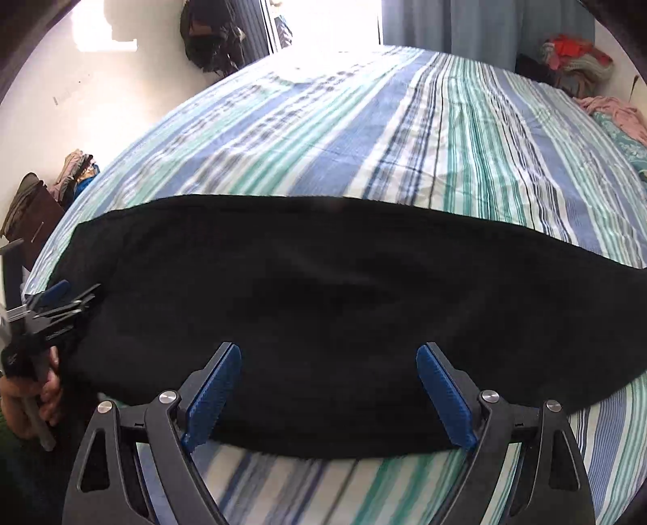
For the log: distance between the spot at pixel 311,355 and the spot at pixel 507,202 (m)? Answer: about 0.235 m
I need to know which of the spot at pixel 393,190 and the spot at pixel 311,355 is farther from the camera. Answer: the spot at pixel 393,190
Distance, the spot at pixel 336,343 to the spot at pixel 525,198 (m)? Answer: about 0.253 m
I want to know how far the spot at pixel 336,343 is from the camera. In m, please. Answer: about 0.140 m
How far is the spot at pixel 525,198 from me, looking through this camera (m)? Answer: about 0.199 m
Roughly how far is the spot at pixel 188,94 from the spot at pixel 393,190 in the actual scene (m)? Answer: about 2.427 m
